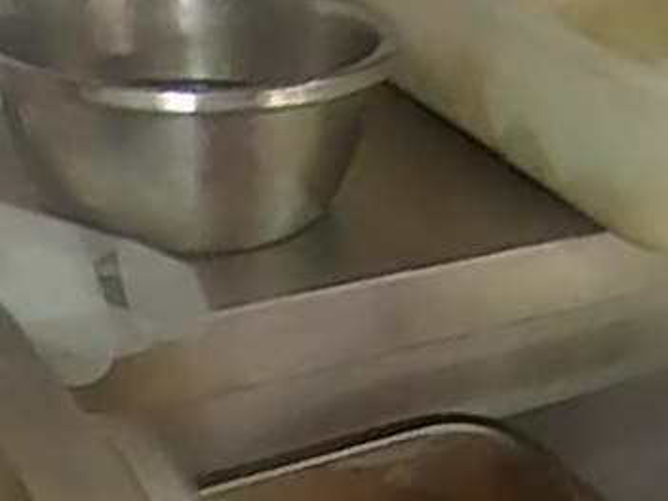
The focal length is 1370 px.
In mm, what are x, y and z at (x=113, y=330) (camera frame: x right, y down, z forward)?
(-89, 33, 570)

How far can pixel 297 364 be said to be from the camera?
1.057m

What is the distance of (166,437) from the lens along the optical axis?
1007 mm

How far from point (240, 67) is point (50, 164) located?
11.8 cm

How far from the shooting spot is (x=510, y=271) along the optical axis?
1119 millimetres

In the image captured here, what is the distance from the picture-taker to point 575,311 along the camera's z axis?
1.136 m

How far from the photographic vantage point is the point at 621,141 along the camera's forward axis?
0.628 m

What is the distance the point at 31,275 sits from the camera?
590 mm

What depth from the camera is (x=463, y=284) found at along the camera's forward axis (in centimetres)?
111.3

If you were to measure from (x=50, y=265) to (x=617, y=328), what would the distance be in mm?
660

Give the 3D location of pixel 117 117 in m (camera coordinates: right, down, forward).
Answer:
(-0.093, -0.057, 0.620)

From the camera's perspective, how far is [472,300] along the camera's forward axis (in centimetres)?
111.5

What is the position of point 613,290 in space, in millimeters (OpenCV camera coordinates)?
(236, 33, 1143)

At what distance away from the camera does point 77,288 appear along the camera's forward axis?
0.588m

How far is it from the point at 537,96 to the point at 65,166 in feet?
0.729
